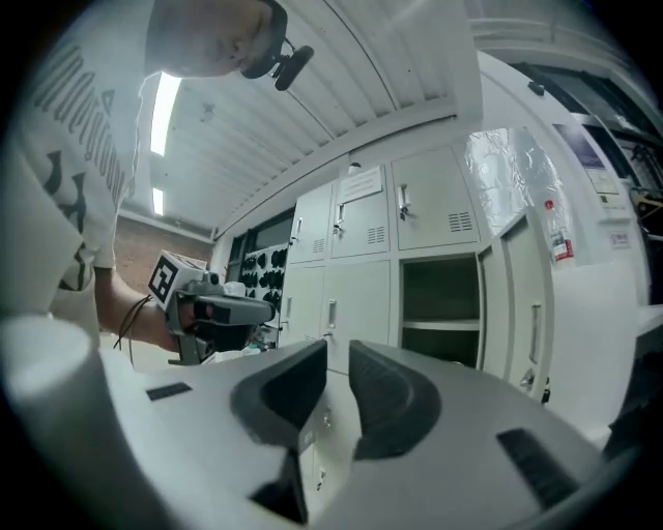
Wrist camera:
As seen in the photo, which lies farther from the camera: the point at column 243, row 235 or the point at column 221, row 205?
the point at column 243, row 235
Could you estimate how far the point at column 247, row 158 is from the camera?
approx. 1.71 meters
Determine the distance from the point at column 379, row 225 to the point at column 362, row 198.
approx. 0.17 meters
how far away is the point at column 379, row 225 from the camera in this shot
approx. 0.57 meters
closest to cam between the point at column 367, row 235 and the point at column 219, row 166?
the point at column 367, row 235
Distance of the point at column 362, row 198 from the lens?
approx. 0.65 meters
